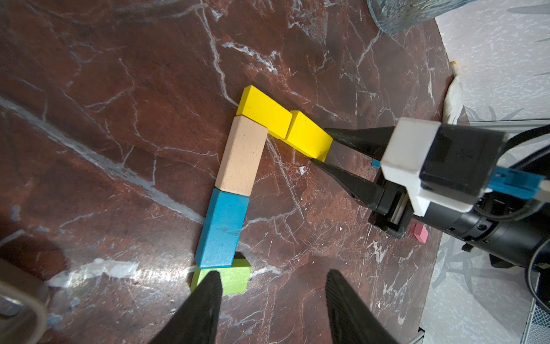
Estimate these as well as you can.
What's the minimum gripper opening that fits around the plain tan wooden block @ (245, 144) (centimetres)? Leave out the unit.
3.1
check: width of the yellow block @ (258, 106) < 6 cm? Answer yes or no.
yes
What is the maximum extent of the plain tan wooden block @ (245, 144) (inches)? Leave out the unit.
2.3
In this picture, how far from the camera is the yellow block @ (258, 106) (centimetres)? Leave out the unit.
16.6
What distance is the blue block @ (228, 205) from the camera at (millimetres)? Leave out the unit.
159
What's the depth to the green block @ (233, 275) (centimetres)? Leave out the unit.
17.4
